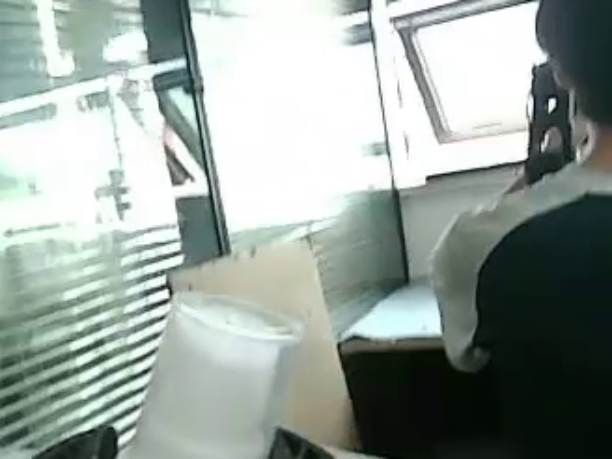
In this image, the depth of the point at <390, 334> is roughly 5.3 feet.
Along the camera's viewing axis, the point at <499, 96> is 7.3 feet out.
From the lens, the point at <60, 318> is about 3.3 feet away.
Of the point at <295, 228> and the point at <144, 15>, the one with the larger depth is the point at <295, 228>.
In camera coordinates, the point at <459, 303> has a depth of 2.9 feet.
